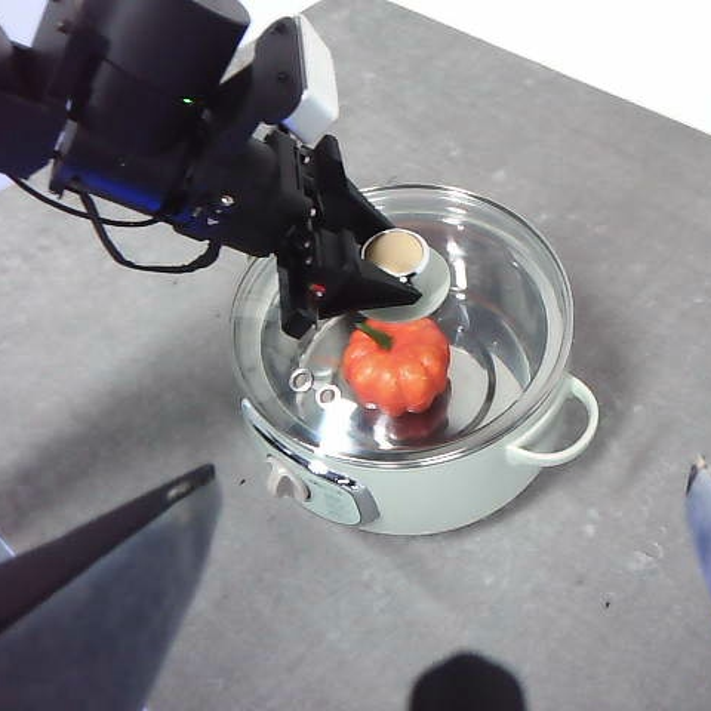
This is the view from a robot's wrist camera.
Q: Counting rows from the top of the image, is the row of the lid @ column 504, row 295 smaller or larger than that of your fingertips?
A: smaller
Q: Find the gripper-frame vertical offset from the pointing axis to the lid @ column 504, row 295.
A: down 3.0 inches
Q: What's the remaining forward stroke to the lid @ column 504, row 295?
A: 15.7 inches
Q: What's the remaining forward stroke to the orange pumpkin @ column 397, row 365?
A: 13.0 inches
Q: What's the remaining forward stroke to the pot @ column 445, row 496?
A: 10.3 inches
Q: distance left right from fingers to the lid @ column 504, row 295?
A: right 1.6 inches
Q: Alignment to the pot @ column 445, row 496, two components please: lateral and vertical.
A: left 0.3 inches / down 6.9 inches
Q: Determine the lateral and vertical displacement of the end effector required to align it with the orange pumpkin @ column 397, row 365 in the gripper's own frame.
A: left 1.6 inches / down 4.3 inches
